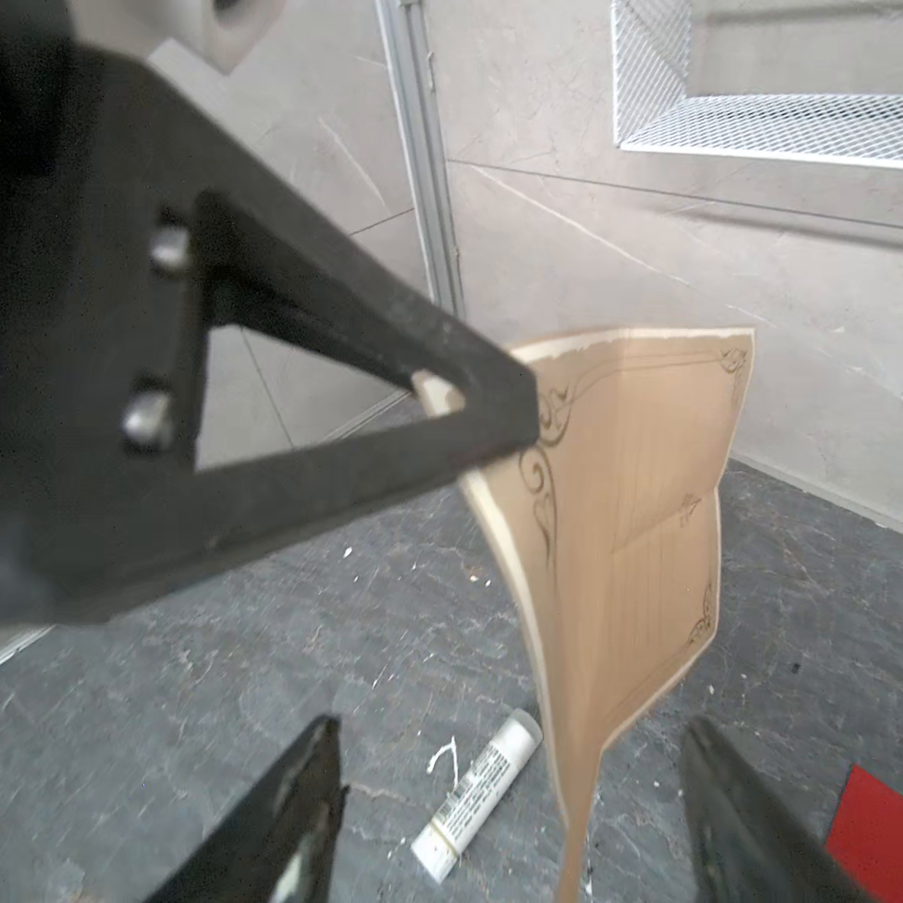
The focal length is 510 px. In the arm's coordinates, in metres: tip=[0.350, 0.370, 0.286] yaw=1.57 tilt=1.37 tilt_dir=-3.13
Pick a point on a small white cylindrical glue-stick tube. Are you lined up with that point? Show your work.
Small white cylindrical glue-stick tube: at (465, 809)
Going straight down, the gripper lands: below the picture
Gap right in the picture ≈ -0.041 m
Gap up in the picture ≈ 0.073 m
Picture right, in the arm's axes = (cos(yaw), sin(yaw)) = (cos(1.57), sin(1.57)) = (0.001, 1.000)
Picture up, in the arm's axes = (-sin(yaw), cos(yaw)) = (-1.000, 0.001)
Move = gap right × picture right + gap up × picture up = -0.041 × (0.001, 1.000) + 0.073 × (-1.000, 0.001) = (-0.073, -0.041) m
Target = tip + move = (0.350, 0.370) + (-0.073, -0.041) = (0.277, 0.329) m
Distance to move = √((-0.073)² + (-0.041)²) = 0.084 m
Lined up (within 0.02 m)? 0.084 ≥ 0.02, so no
